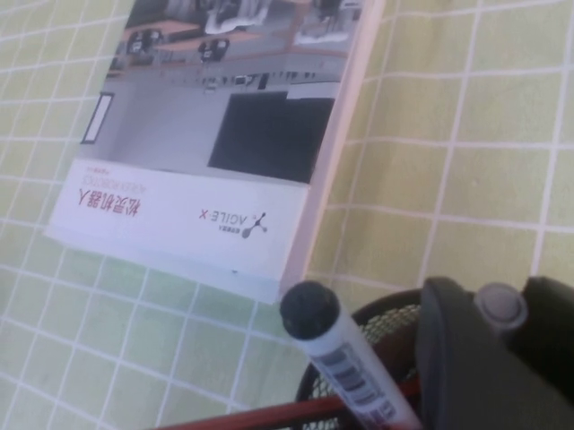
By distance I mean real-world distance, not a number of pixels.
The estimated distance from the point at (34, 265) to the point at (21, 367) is 8.1 centimetres.
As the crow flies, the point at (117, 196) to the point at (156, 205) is 4.0 centimetres.
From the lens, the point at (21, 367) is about 41.2 centimetres away.
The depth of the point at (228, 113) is 33.6 centimetres.
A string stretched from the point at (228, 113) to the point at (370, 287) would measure 14.1 centimetres.
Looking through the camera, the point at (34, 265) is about 44.4 centimetres away.
